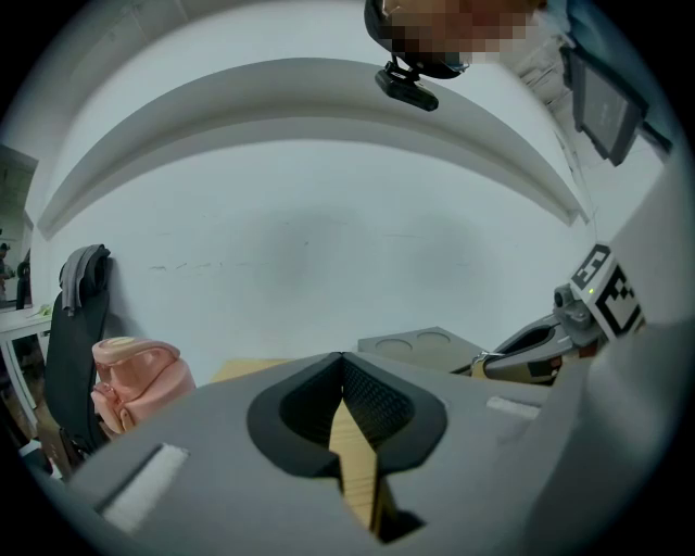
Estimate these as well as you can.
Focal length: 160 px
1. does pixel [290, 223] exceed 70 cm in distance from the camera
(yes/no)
No.
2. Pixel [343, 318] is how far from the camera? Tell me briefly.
The depth is 38.3 cm.
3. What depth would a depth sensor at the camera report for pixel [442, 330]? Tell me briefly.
Depth: 38.5 cm.
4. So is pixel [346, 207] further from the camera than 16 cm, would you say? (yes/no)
Yes.
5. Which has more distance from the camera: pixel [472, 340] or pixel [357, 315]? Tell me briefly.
Pixel [472, 340] is further away.
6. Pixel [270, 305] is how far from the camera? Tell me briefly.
That's 35.8 cm.
